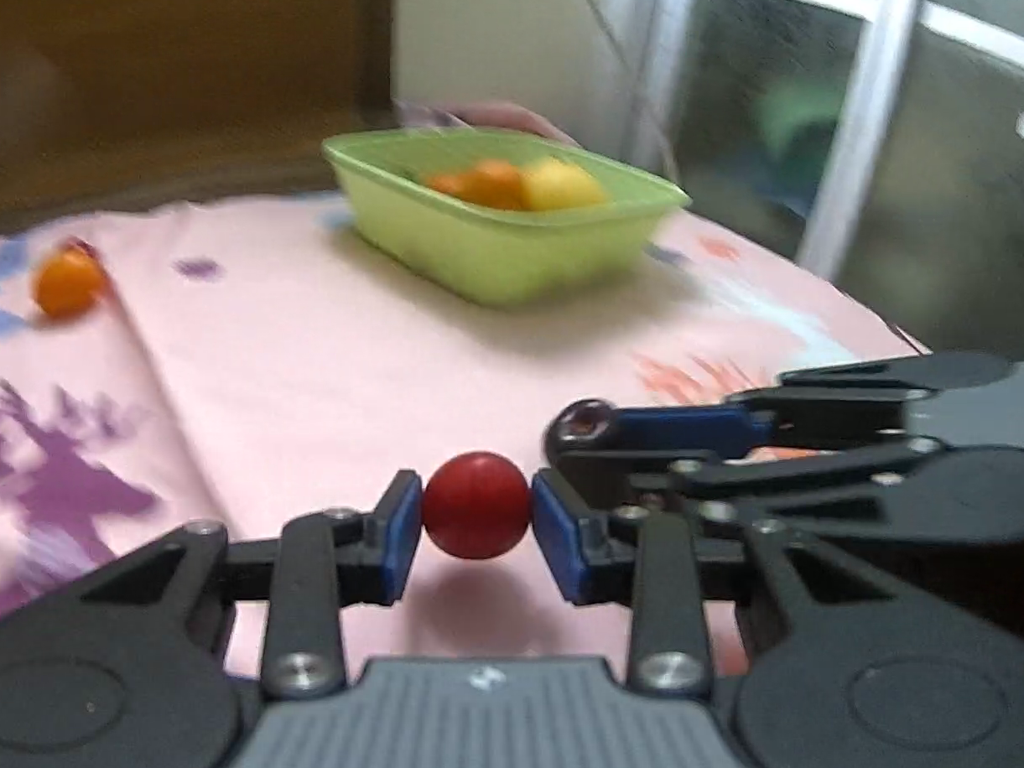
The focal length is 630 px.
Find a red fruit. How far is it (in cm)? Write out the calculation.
Position in the image: (477, 498)
Edges: (476, 452), (476, 559)
Size in pixels = 559 − 452 = 107 px
True size ≈ 2.5 cm
Depth = focal length × true size / size in pixels = 630 × 2.5 / 107 = 14.7 cm
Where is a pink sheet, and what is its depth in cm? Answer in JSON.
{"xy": [267, 365], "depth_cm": 23.3}
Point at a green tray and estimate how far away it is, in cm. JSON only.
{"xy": [491, 256], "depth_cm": 27.8}
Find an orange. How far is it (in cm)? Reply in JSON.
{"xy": [67, 282], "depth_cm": 23.0}
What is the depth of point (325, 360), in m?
0.24
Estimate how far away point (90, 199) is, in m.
0.36
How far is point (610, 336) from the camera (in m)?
0.29
